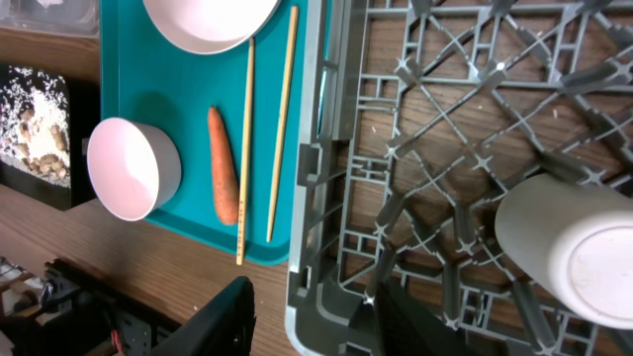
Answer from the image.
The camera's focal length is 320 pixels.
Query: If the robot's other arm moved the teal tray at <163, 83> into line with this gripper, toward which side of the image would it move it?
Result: Right.
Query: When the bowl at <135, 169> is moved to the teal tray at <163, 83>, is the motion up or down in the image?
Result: Up.
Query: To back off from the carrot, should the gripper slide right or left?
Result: Right.
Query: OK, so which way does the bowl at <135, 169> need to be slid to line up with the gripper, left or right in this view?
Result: Right.
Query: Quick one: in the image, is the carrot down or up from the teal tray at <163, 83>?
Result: Down.
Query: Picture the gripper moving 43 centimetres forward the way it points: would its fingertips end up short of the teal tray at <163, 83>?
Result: Nope.
